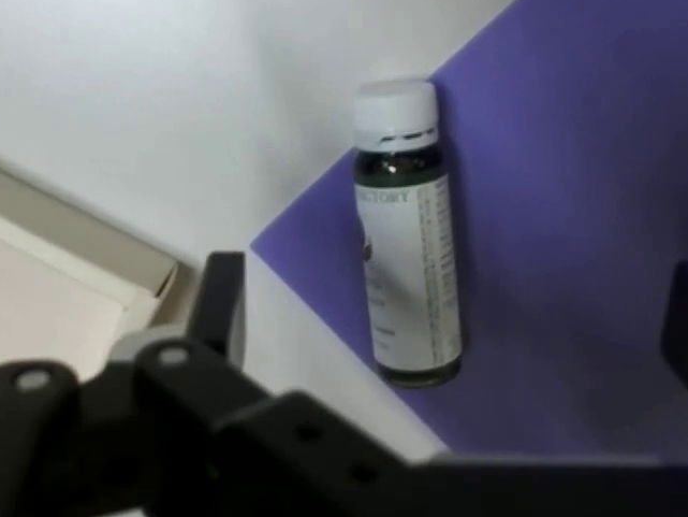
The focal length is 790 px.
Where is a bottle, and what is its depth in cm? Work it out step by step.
Position in the image: (397, 168)
Opposite edges: (392, 81), (418, 386)
Span in pixels = √((418 − 392)² + (386 − 81)²) = 306 px
Actual span ≈ 8.0 cm
Distance = focal length × actual span ÷ span in pixels = 790 × 8.0 ÷ 306 = 20.7 cm
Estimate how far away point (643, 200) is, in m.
0.216
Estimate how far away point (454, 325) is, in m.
0.208
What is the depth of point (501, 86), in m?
0.209
